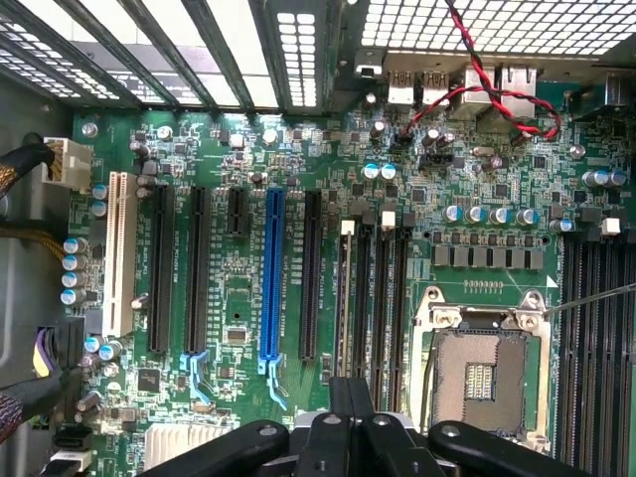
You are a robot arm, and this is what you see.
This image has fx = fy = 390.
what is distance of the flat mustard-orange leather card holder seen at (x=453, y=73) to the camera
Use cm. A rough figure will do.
I don't see any flat mustard-orange leather card holder in this image.
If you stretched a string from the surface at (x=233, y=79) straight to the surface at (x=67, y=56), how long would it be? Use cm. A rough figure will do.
My estimate is 7 cm.
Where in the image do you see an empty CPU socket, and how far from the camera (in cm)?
(x=481, y=373), 22 cm
